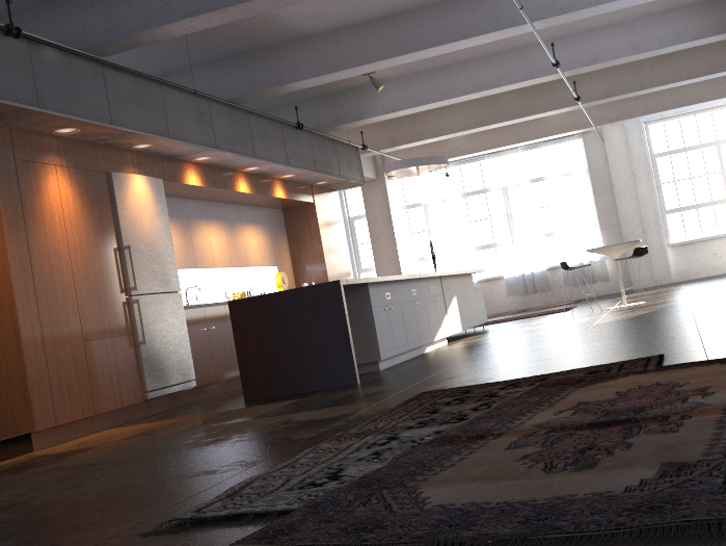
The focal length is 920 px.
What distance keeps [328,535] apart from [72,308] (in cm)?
624

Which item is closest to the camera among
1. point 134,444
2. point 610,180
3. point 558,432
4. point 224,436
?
point 558,432

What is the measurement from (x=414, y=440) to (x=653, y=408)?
1.07 metres

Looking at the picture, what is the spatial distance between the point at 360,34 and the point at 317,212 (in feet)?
13.7

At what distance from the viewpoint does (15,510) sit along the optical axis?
4.60 metres

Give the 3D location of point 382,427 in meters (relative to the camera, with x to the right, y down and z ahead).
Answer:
(0.11, 0.81, 4.88)

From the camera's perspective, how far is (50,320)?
26.5 feet

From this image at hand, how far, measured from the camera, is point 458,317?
1298cm

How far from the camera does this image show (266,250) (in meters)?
13.8

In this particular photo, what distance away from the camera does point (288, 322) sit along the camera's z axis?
28.2ft

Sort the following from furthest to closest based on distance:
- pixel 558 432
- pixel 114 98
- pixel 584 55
1. pixel 584 55
2. pixel 114 98
3. pixel 558 432

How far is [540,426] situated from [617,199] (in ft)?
58.3

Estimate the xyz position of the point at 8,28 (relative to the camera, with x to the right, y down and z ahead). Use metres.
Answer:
(-2.74, -1.89, 7.29)

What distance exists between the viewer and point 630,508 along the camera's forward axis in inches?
91.3

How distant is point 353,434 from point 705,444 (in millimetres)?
2237

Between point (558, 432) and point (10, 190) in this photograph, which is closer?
point (558, 432)

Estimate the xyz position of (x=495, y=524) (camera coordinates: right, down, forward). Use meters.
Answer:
(0.36, 0.68, 2.47)

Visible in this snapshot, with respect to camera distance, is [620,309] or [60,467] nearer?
[60,467]

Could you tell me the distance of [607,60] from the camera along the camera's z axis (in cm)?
1265

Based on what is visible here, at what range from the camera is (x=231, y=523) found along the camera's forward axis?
128 inches

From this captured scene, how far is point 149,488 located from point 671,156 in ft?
60.7

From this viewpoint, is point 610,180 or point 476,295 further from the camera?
point 610,180

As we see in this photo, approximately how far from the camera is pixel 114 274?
9083 mm
